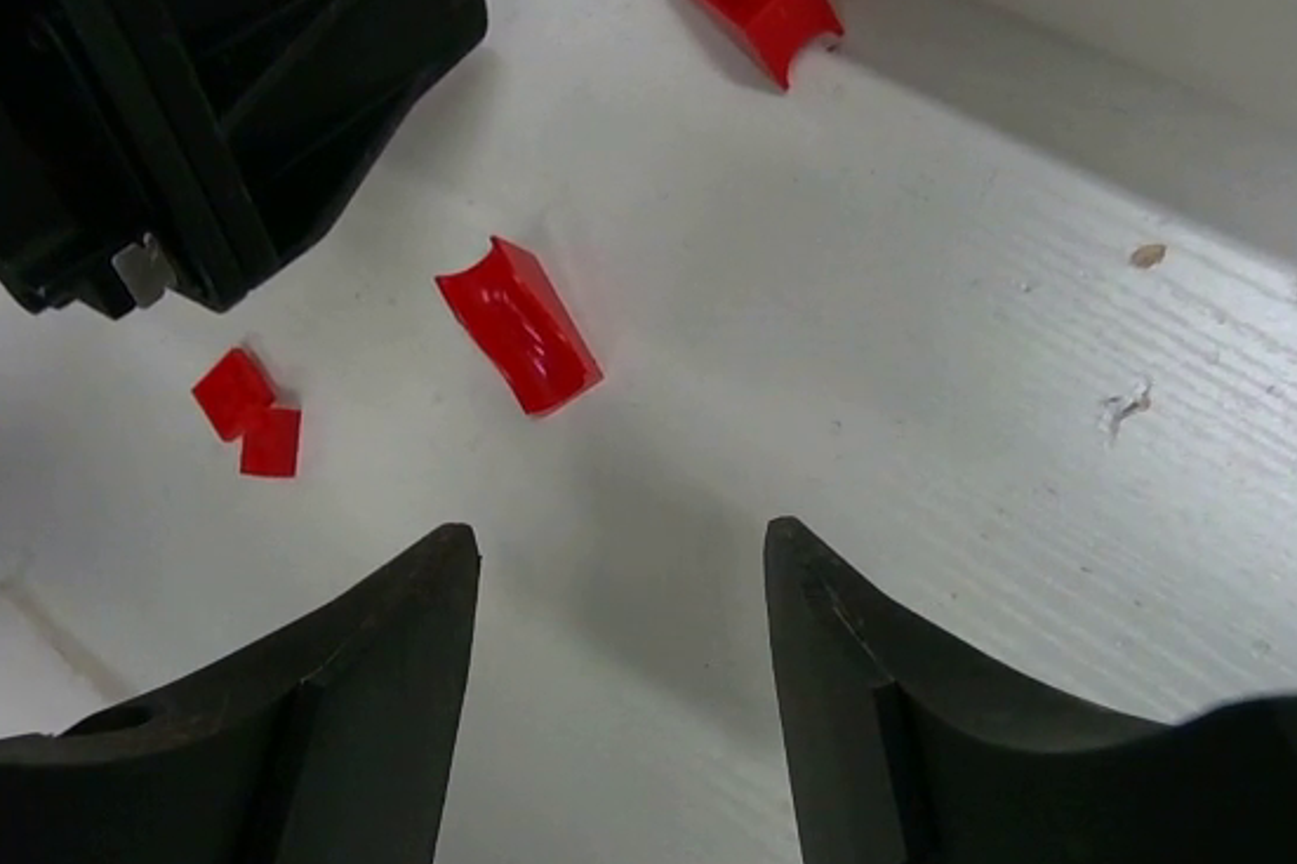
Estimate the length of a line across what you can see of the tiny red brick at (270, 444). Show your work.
True span ≈ 1.5 cm
Opposite edges: (270, 408), (270, 476)
Span in the image = 476 - 408 = 68 px
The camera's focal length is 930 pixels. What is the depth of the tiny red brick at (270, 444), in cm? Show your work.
Distance = focal length · true span / span in the image = 930 · 1.5 / 68 = 20.5 cm
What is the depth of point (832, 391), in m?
0.177
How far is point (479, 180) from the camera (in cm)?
20.2
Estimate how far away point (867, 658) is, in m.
0.088
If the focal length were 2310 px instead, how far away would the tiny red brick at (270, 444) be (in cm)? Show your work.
Distance = focal length · true span / span in the image = 2310 · 1.5 / 68 = 51.0 cm
